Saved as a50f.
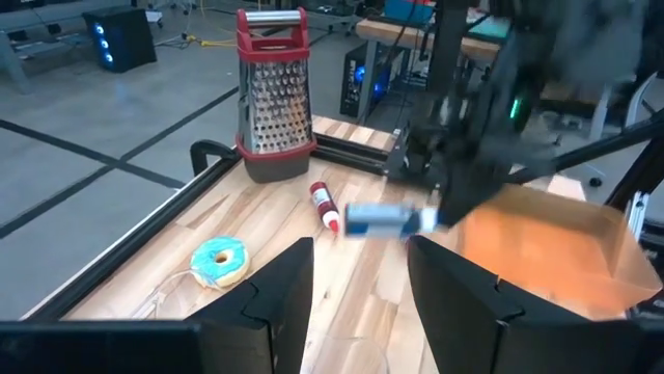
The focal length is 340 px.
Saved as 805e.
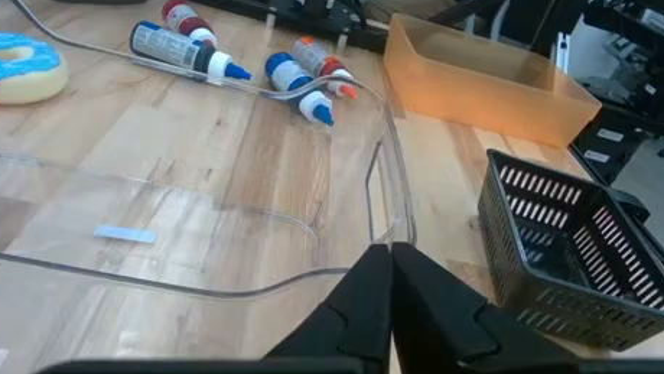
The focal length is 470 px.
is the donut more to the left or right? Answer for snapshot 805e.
left
